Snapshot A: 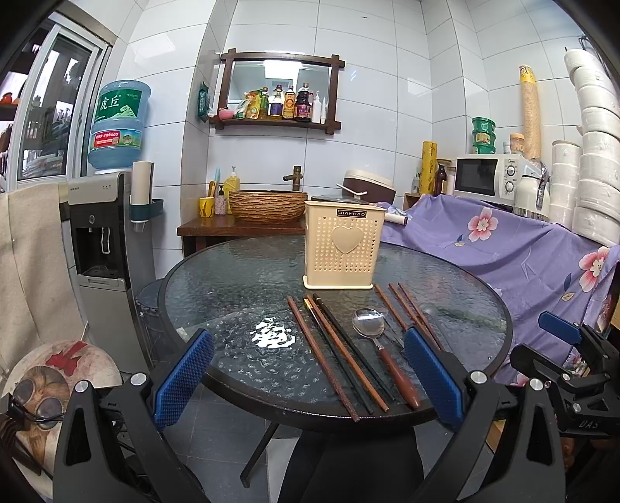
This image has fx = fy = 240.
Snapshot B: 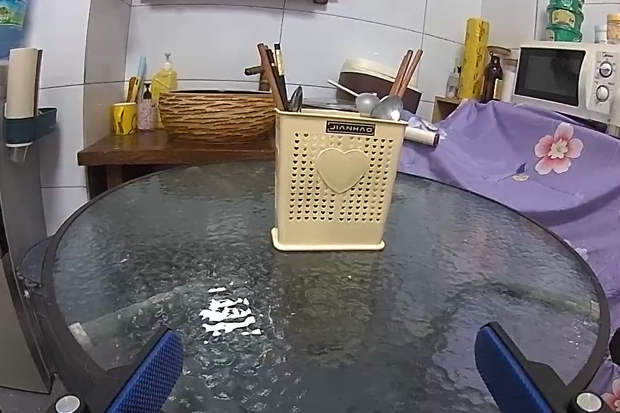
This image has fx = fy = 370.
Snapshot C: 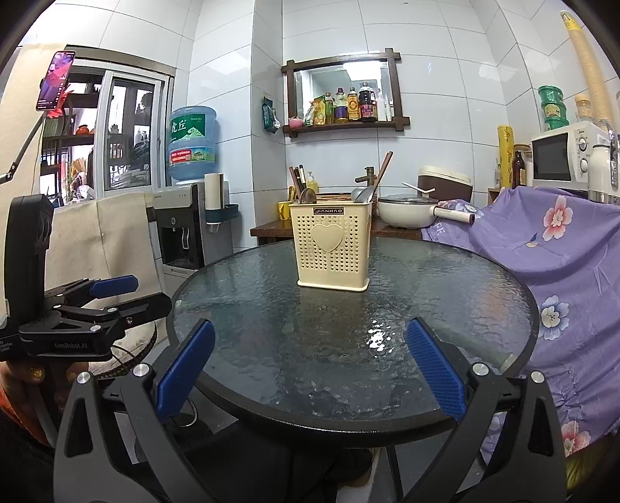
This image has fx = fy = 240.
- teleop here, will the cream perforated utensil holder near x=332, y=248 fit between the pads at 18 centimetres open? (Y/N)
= Y.
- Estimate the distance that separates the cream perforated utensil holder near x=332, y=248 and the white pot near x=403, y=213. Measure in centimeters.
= 62.6
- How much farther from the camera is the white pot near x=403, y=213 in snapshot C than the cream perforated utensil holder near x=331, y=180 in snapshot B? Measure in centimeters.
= 52.4
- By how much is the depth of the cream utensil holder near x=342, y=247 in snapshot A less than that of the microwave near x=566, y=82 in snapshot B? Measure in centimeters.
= 48.6
